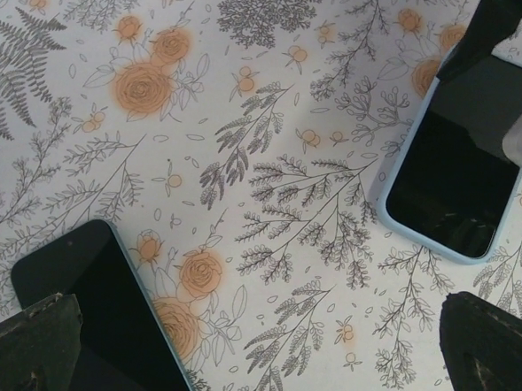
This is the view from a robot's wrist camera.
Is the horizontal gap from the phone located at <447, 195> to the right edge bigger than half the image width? no
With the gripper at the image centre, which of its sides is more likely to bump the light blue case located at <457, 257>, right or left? right
